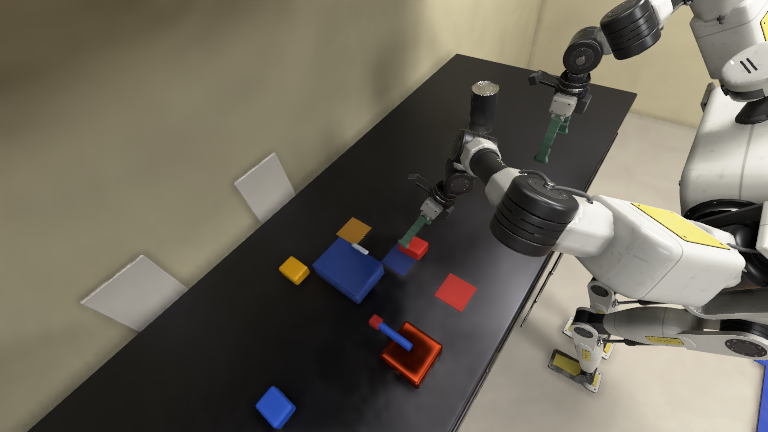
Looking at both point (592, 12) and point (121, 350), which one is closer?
point (121, 350)

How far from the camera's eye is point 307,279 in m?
1.05

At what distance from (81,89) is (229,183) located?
43.4 centimetres

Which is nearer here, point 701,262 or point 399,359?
point 701,262

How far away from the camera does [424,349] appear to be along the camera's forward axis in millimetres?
826

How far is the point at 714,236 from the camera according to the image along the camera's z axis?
0.52m

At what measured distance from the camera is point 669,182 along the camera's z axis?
2.26 meters

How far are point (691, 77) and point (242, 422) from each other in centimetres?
333.5

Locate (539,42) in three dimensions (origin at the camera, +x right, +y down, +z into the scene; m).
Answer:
(1.331, -1.485, 2.818)

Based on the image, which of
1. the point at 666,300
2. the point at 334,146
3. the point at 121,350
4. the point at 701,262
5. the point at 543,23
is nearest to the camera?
the point at 701,262

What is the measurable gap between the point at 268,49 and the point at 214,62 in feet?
0.57

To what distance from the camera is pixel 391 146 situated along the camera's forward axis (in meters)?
1.40

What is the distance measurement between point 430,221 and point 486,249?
0.20 m

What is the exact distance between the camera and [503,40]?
2.34 meters

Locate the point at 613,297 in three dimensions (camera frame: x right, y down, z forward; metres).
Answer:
(0.988, 0.351, 1.418)

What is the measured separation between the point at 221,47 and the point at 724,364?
2.46 m

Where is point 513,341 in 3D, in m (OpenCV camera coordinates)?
(0.690, 0.668, 1.754)

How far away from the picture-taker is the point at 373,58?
1364 millimetres

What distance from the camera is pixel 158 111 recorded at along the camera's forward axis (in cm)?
82.7

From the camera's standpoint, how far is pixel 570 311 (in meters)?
1.81

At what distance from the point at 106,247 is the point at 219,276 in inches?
12.51

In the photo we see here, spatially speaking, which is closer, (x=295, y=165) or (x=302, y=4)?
(x=302, y=4)

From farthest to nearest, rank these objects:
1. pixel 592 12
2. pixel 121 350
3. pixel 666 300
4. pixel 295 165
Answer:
pixel 592 12
pixel 295 165
pixel 121 350
pixel 666 300
